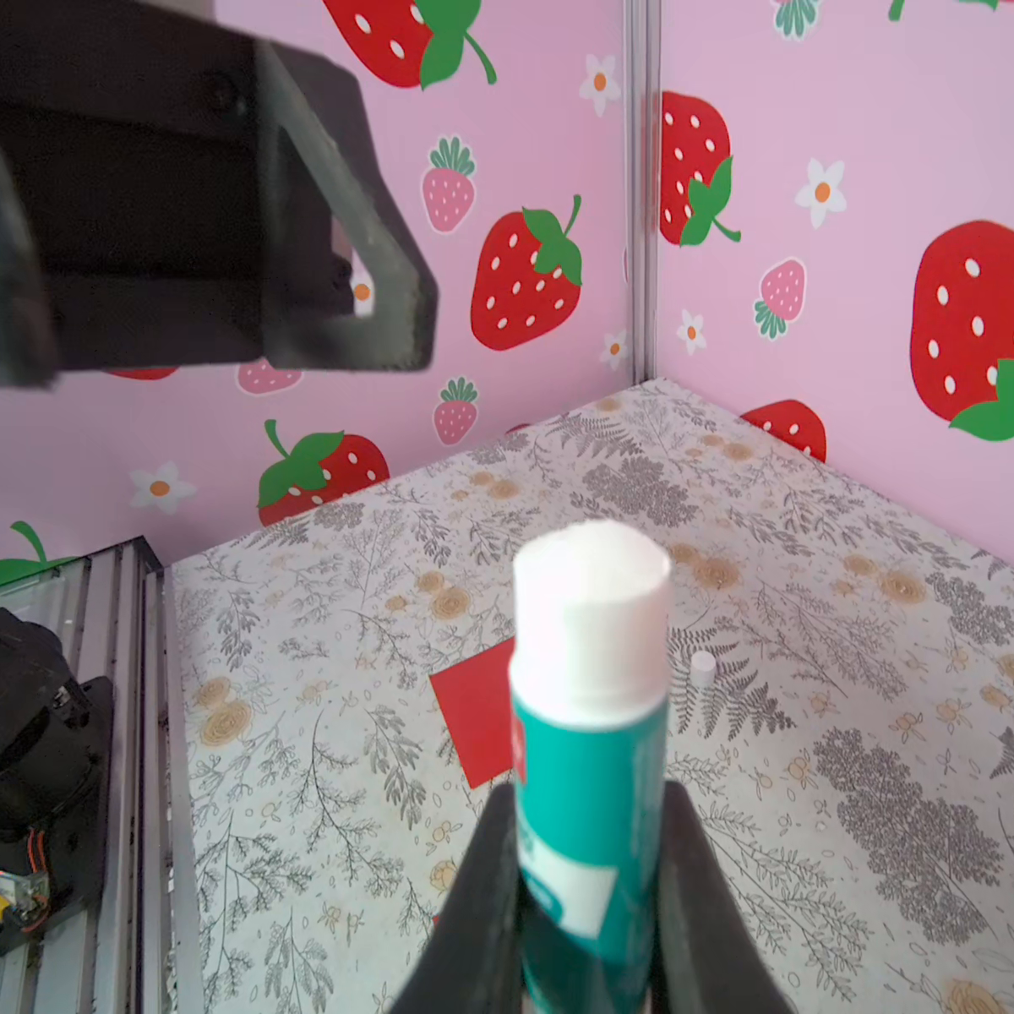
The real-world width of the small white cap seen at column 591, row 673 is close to 17mm.
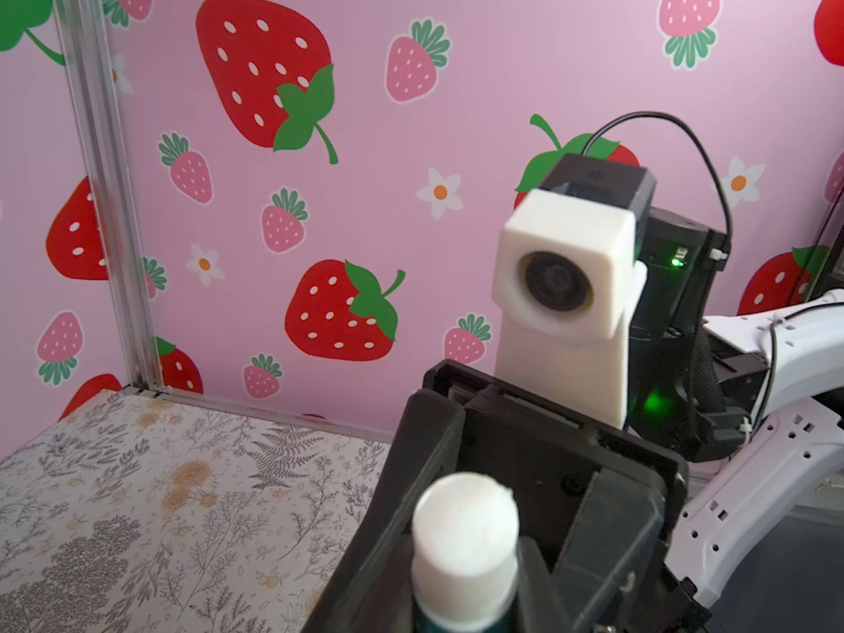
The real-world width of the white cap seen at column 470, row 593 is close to 15mm.
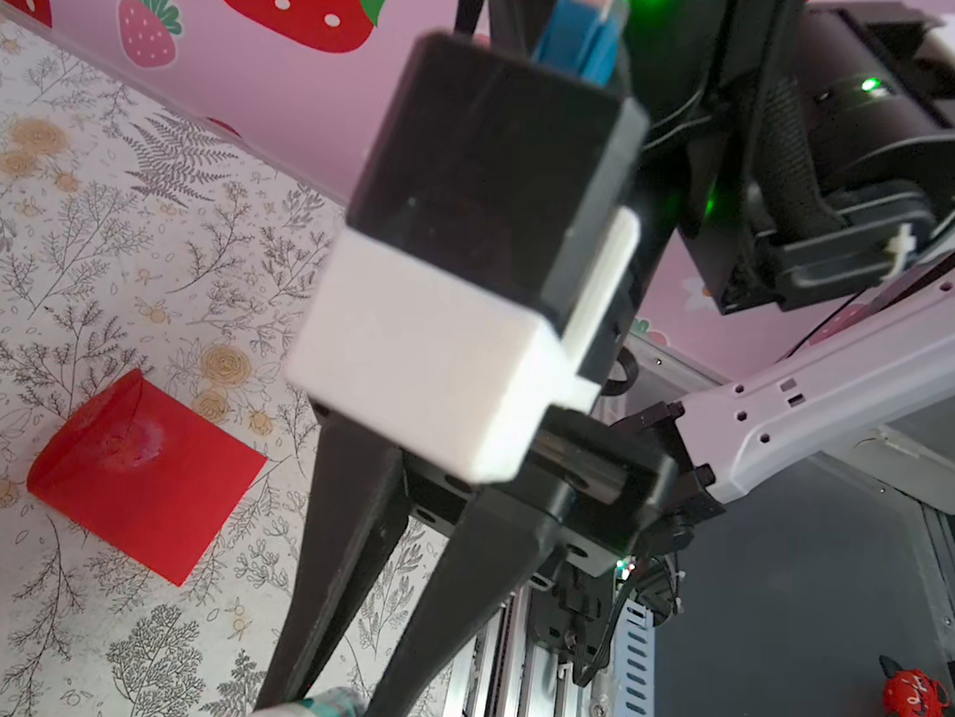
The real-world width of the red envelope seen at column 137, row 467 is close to 123mm.
